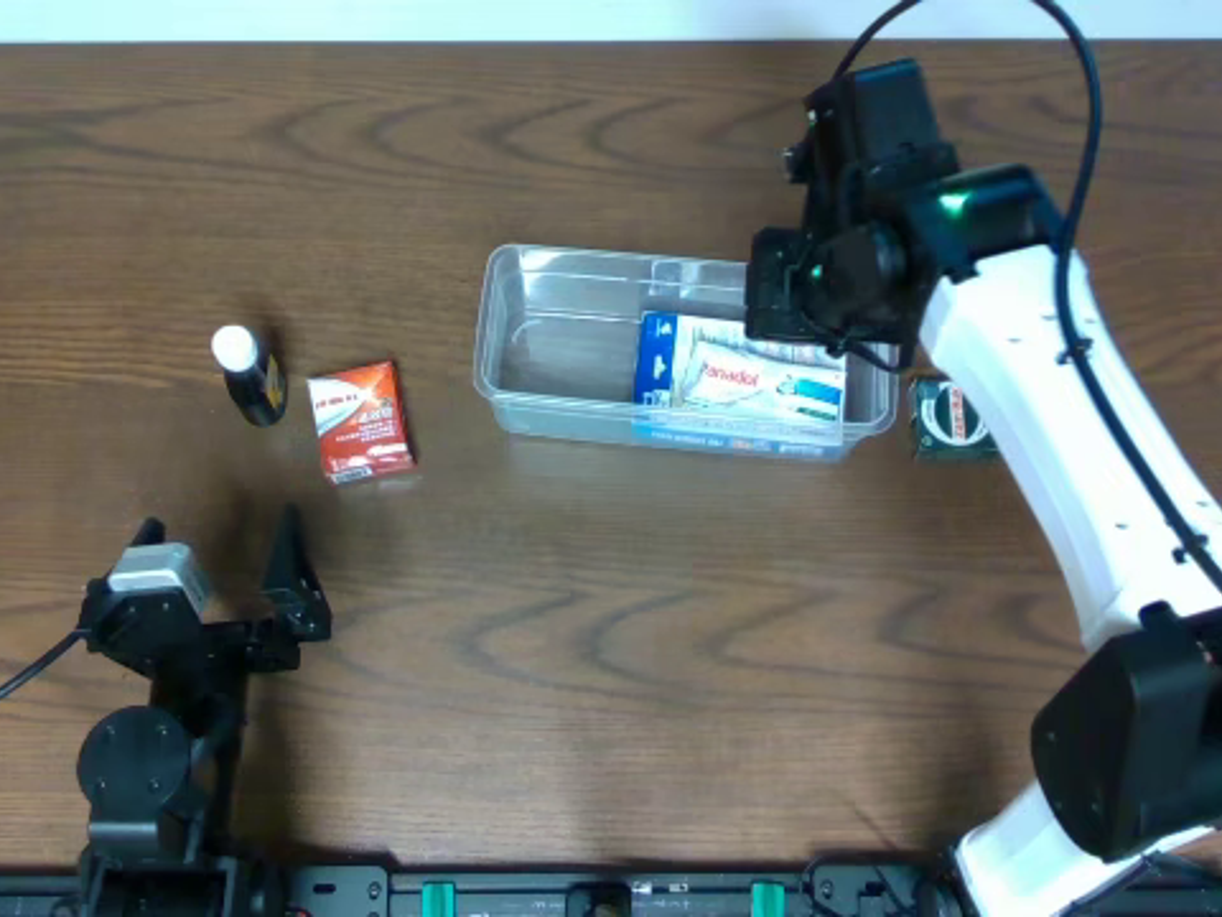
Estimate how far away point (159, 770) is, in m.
0.589
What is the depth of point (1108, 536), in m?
0.456
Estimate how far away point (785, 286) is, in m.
0.714
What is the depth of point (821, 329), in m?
0.718
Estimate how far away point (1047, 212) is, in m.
0.534
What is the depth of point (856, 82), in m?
0.594
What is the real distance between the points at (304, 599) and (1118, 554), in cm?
44.5
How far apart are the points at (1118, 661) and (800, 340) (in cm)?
33.7
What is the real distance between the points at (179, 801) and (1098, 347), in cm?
49.4
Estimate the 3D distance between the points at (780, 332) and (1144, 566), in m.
0.307
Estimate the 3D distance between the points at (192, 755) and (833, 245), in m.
0.451
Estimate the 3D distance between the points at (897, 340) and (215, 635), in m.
0.454
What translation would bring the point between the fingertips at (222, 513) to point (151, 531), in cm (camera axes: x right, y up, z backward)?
-4.6, -1.2, 0.3
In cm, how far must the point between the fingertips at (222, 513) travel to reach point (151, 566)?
5.9
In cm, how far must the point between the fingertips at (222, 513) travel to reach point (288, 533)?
6.3
